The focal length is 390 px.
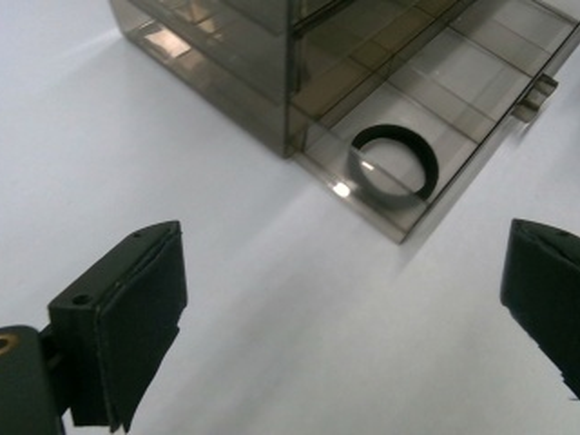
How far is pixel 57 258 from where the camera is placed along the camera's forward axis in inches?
6.59

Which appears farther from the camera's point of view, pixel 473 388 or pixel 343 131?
pixel 343 131

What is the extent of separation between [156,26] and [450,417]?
218mm

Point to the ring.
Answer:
(396, 162)

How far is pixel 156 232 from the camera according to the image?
0.293 feet

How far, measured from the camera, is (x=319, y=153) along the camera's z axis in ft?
0.620

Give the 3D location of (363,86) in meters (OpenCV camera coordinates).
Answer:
(0.040, -0.071, 0.210)

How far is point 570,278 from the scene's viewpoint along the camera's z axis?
2.89 inches

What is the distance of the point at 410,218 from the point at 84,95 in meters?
0.179

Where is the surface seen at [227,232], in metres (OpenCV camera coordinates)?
(-0.028, 0.007, 0.176)

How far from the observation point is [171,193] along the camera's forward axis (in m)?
0.185

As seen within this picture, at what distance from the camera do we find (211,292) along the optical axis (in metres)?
0.163

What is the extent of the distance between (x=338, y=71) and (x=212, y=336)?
0.416 ft

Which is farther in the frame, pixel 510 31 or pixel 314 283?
pixel 510 31

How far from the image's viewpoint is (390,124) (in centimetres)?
21.1

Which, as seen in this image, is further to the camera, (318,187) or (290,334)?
(318,187)

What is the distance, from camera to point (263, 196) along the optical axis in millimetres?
186

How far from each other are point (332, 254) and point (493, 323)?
0.073 m
